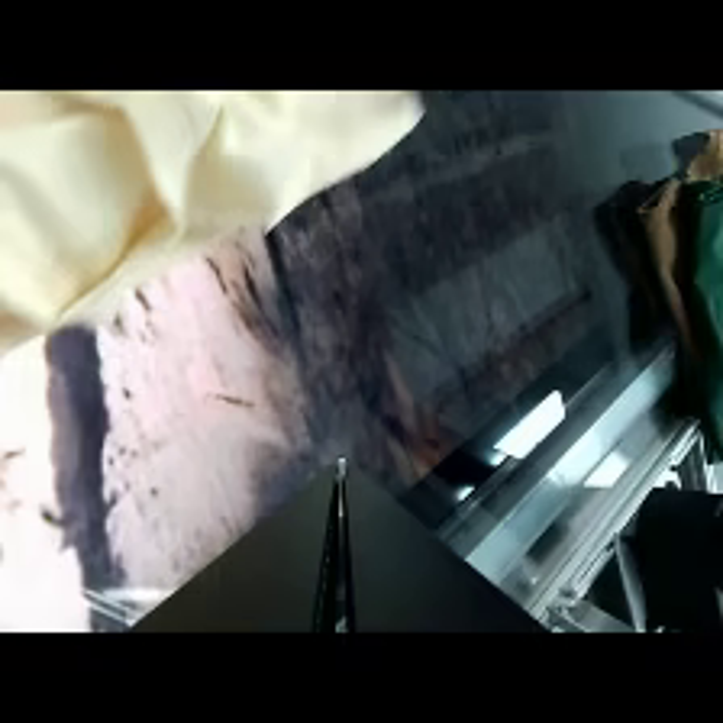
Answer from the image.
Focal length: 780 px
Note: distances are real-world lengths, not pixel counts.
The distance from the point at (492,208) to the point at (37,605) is 43.3 centimetres.
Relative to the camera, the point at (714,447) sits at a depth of 88.5 centimetres.
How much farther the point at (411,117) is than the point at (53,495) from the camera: 16.5 centimetres.
